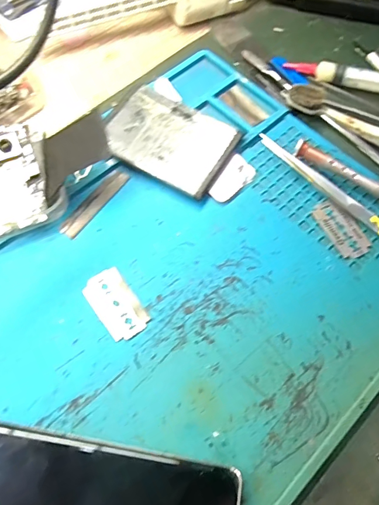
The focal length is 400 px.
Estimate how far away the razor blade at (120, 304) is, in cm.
22.9
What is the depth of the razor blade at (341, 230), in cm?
25.5
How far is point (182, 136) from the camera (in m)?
0.270
